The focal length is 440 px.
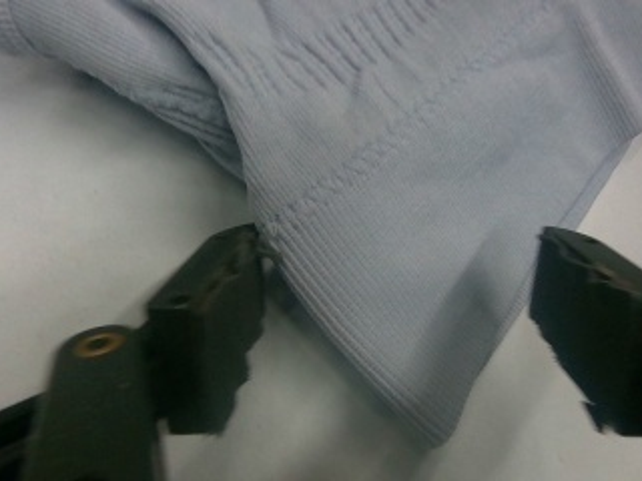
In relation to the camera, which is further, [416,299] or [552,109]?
[552,109]

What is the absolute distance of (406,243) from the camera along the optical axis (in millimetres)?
101

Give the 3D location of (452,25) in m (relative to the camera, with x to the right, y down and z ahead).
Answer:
(0.037, -0.061, 0.119)

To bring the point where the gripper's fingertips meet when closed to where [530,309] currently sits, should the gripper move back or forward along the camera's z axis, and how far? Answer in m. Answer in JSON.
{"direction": "back", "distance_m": 0.019}

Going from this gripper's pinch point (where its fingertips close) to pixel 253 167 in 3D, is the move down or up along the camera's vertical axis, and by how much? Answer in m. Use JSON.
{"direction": "up", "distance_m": 0.023}

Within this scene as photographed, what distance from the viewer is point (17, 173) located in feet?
0.372

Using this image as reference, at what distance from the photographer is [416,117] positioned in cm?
10.8

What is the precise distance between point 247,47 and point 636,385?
100 millimetres

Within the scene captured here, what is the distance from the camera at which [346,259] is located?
9.5cm

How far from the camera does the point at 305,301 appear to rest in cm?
8.9

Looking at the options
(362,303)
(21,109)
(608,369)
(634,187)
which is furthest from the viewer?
(634,187)

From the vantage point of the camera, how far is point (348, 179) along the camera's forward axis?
0.098 meters

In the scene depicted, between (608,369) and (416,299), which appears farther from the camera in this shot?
(416,299)

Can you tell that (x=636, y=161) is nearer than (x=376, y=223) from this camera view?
No

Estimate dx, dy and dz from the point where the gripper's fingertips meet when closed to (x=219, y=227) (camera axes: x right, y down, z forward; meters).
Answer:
(-0.046, -0.011, 0.003)

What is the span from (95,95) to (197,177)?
0.125 feet

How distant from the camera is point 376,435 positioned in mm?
99

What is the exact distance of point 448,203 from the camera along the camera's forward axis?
109 mm

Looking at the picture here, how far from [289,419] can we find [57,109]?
10.2cm

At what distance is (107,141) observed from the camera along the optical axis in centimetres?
12.1

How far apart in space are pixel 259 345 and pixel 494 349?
60 millimetres

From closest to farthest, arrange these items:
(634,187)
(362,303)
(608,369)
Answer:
(608,369), (362,303), (634,187)

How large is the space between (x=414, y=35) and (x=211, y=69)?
0.056m

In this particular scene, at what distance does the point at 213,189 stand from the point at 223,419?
2.58 inches

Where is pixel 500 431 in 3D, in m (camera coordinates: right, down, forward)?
(0.044, 0.047, 0.103)

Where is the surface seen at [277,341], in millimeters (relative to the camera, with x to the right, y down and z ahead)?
(-10, 24, 105)

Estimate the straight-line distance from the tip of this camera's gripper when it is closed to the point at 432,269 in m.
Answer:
0.012
